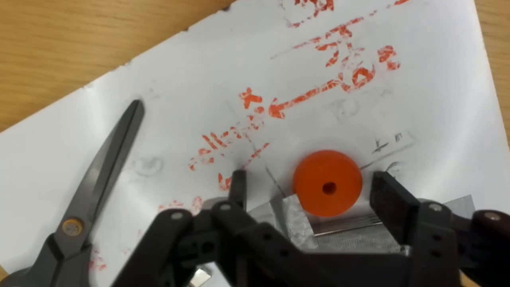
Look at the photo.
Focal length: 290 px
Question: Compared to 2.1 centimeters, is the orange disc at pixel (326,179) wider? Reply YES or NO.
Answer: YES

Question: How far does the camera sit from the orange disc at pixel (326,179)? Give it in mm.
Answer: 154 millimeters

